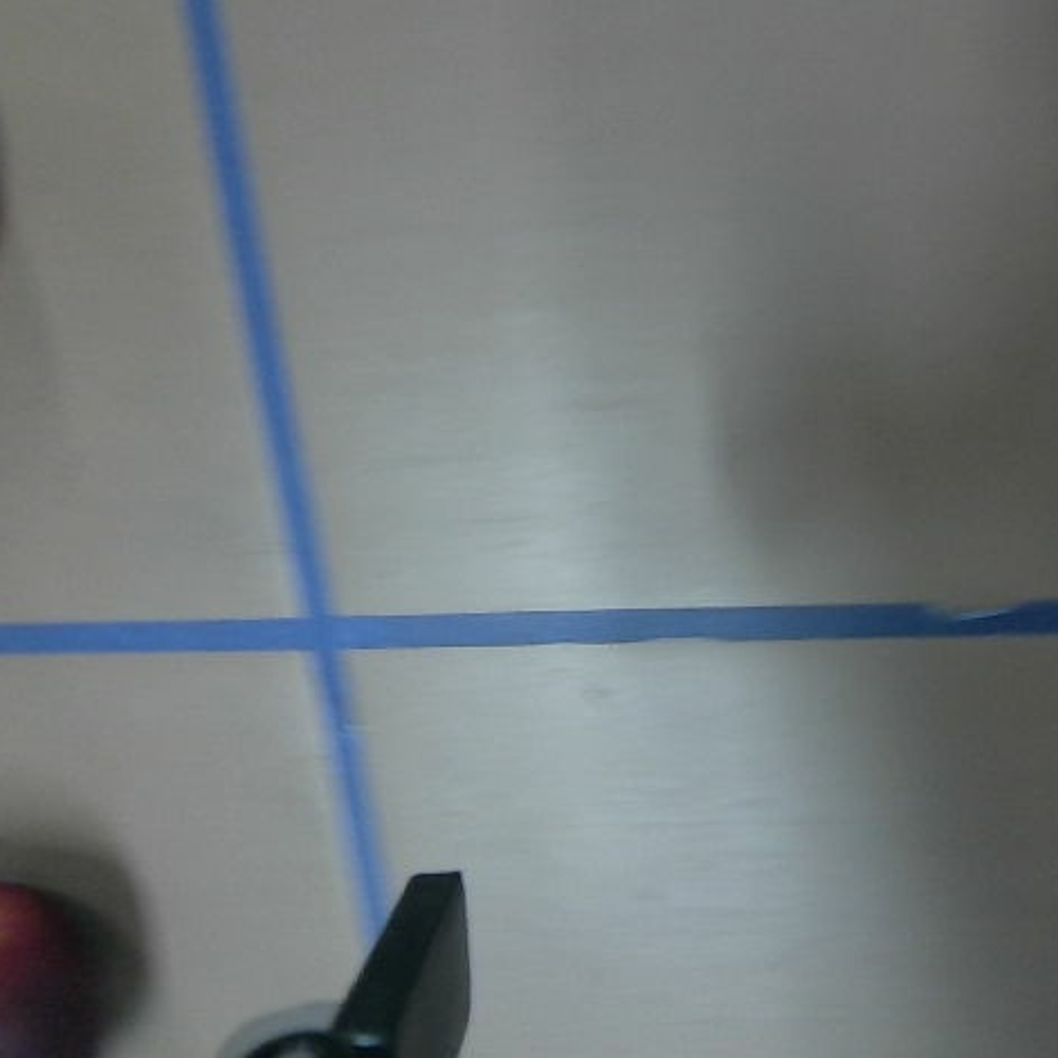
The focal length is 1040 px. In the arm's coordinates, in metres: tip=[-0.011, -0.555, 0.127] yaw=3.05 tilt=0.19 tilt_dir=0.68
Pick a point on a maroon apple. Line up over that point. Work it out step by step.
Maroon apple: pixel (28, 989)
Spot straight below the gripper: (789, 618)
Offset right in the image: about -0.236 m
Offset up in the image: about -0.124 m
Image right, in the arm's axes = (cos(yaw), sin(yaw)) = (cos(3.05), sin(3.05)) = (-0.996, 0.091)
Image up, in the arm's axes = (-sin(yaw), cos(yaw)) = (-0.091, -0.996)
Move = offset right * image right + offset up * image up = -0.236 * (-0.996, 0.091) + (-0.124) * (-0.091, -0.996) = (0.246, 0.102) m
Goal = tip + move = (-0.011, -0.555) + (0.246, 0.102) = (0.235, -0.453) m
Distance to move = sqrt(0.246^2 + 0.102^2) = 0.266 m
Already lined up (within 0.02 m)? 0.266 >= 0.02, so no
